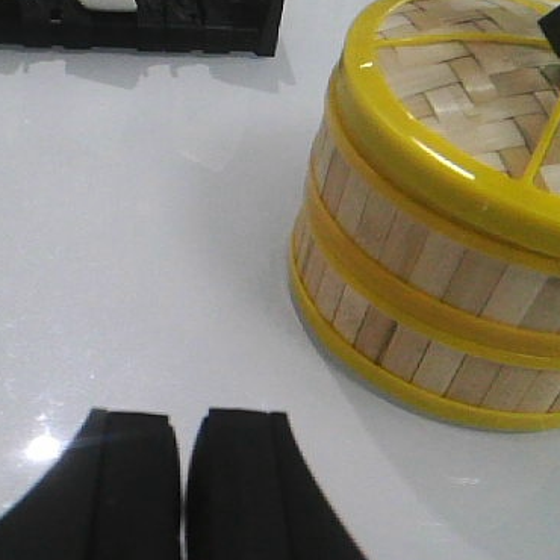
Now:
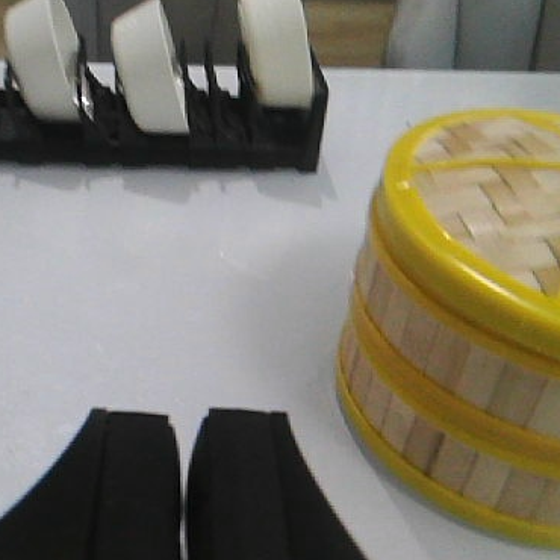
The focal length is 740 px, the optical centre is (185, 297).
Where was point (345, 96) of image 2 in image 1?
out of view
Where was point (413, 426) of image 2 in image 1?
[366, 316]
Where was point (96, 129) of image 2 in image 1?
[35, 6]
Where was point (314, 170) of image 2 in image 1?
[271, 53]
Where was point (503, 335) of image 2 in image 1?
[464, 220]
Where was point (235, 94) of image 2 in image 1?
out of view
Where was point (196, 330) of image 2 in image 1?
[146, 223]
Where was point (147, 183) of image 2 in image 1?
[92, 66]
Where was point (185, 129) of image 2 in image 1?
[133, 7]
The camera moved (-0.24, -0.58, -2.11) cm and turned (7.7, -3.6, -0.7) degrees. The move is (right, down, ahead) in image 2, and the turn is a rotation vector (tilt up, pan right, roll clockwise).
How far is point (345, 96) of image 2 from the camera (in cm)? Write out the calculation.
Same point in image 1: out of view, so can't triangulate
Estimated depth ~ 83.3 cm
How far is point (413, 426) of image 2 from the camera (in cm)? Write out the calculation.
Same point in image 1: (366, 316)
Lens distortion: small
With the camera's turn undone = (366, 316) rotated by (-7.7, 3.6, 0.7) degrees = (418, 420)
Parallax in y = 420 - 426 = -6 px, too small to triangulate
Estimated depth ~ 40.7 cm
